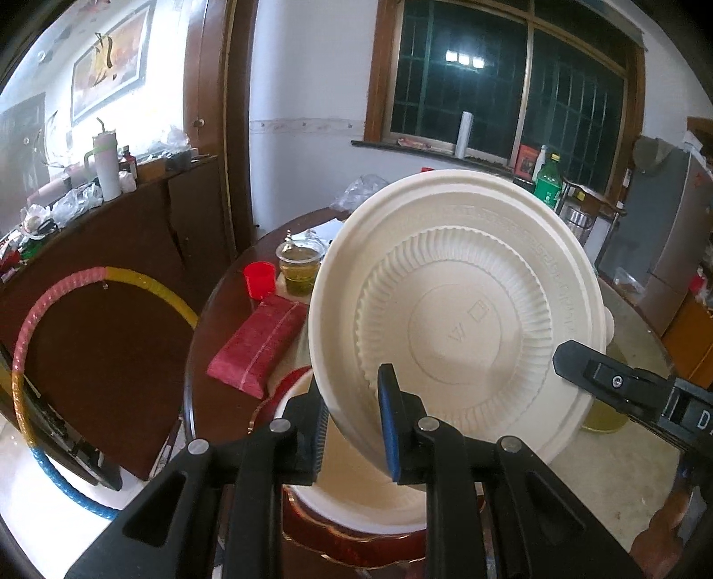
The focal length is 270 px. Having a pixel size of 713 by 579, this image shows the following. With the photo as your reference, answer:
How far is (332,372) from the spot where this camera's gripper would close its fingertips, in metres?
0.034

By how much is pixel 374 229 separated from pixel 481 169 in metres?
1.623

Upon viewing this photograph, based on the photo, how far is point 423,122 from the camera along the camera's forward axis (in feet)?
4.654

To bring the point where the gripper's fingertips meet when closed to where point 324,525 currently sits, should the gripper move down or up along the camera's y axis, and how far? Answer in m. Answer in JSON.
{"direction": "down", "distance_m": 0.128}

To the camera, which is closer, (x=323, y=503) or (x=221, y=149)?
(x=323, y=503)

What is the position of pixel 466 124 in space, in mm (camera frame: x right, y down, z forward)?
(641, -1005, 1224)

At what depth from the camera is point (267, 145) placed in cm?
153.4

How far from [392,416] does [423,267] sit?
81 mm

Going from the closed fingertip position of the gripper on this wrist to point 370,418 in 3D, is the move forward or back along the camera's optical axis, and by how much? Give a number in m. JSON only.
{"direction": "back", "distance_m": 0.026}

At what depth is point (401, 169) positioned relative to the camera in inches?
58.30

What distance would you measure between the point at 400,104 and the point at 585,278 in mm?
1771

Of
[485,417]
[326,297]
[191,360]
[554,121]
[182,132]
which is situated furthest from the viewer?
[554,121]

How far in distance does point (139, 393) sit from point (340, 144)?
1.639 metres

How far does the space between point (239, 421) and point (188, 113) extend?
152.9 cm

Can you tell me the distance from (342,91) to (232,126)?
668 mm

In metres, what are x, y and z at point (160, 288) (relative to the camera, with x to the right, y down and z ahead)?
(-0.685, -0.046, 0.799)

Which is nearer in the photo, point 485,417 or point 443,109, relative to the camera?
point 485,417

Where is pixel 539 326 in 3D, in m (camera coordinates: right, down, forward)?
(0.106, 0.014, 0.130)

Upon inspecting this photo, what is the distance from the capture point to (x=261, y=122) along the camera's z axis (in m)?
1.439

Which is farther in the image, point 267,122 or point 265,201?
point 265,201

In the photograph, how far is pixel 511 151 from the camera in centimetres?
134.2

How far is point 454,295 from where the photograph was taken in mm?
142

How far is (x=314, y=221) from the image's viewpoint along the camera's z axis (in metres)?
0.695

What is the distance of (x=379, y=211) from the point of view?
0.114m

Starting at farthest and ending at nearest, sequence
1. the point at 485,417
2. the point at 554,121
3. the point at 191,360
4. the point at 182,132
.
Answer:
the point at 554,121 → the point at 182,132 → the point at 191,360 → the point at 485,417

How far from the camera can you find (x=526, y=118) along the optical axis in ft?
3.855

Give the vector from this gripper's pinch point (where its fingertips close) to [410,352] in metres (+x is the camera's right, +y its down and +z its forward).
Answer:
(0.029, -0.009, 0.006)
